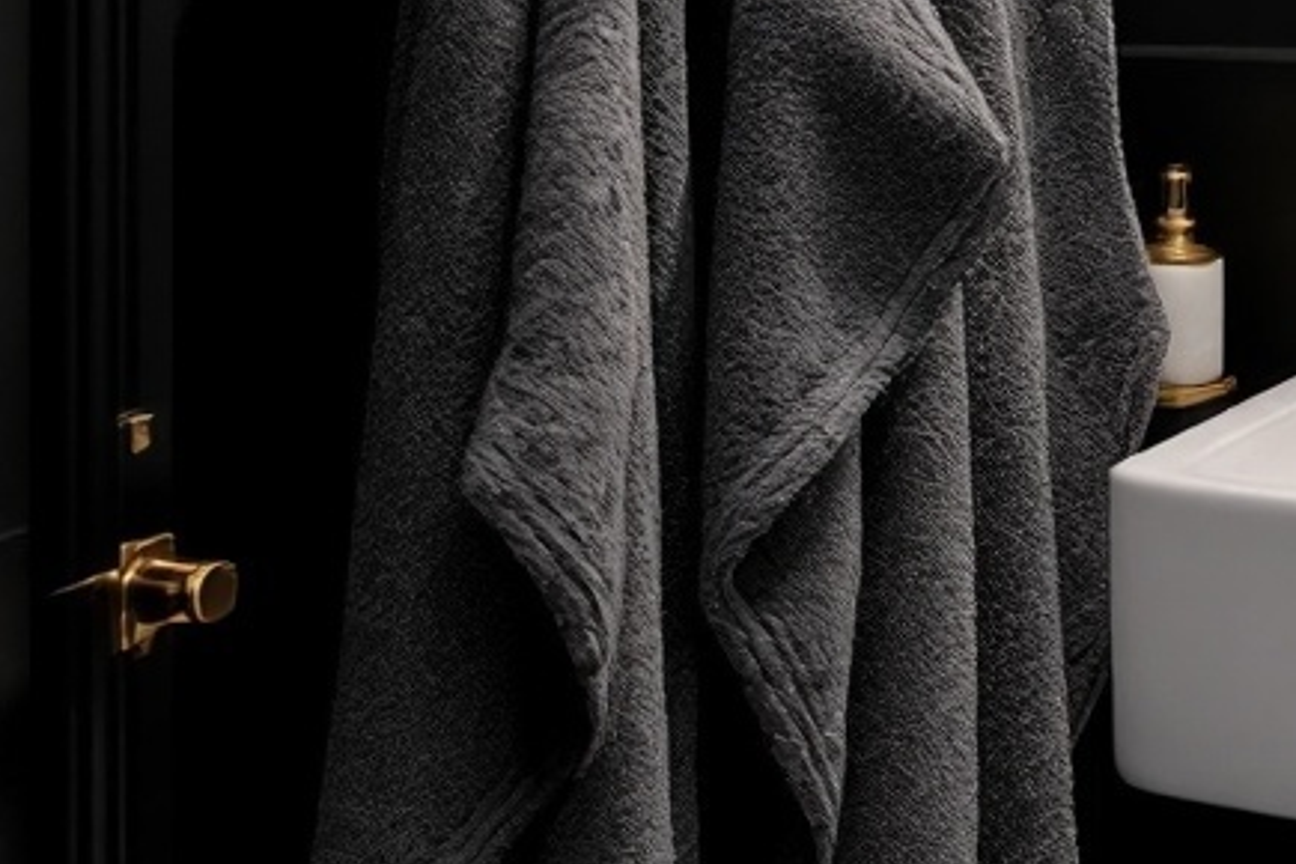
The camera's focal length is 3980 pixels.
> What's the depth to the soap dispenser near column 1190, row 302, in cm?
289cm
